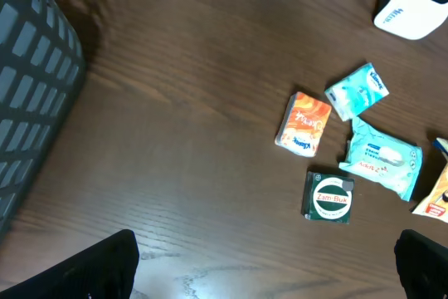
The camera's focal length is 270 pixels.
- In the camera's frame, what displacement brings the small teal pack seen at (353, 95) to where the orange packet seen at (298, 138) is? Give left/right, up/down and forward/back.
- left by 78 mm; down by 60 mm; back by 18 mm
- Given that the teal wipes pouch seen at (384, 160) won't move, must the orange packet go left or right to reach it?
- right
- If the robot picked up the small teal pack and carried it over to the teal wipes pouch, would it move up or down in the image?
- down
